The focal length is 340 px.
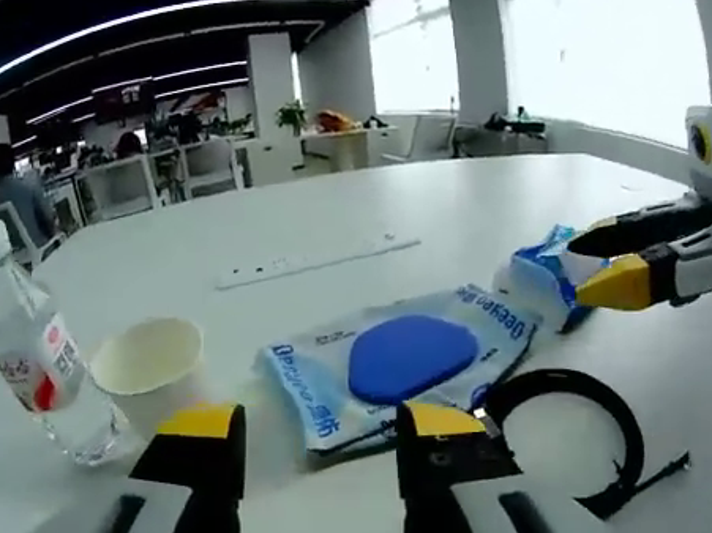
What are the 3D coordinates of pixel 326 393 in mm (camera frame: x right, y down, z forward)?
(-20, 90, 224)

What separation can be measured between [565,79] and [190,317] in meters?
2.659

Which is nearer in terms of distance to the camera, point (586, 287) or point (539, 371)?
point (586, 287)

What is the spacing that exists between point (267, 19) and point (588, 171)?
5.105 m

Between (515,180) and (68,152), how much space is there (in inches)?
159.07

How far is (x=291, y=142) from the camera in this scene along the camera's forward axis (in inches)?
118.65

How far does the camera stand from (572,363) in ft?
0.789

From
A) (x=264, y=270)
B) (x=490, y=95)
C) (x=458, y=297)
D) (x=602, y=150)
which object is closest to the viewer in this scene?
(x=458, y=297)

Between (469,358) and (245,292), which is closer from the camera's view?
(469,358)

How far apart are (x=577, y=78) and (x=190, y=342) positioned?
8.684ft

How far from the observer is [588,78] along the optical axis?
161.3cm

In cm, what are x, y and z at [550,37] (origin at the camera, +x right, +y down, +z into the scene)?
(151.4, -168.4, 174.9)

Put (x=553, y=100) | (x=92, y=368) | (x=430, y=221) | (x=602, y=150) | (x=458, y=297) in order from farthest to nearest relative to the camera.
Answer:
(x=553, y=100)
(x=602, y=150)
(x=430, y=221)
(x=458, y=297)
(x=92, y=368)

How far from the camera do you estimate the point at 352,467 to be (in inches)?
7.26

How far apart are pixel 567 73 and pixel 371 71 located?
2.992 metres

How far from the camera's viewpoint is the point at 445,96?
3.137m

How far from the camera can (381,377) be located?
0.234m

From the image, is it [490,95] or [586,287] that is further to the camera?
[490,95]

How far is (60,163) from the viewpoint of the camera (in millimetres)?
2450

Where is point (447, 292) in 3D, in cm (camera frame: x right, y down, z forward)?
(9.3, 2.7, 33.1)

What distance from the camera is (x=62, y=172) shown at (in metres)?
2.354

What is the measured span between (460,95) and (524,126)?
109.8 centimetres

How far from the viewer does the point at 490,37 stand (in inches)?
88.29
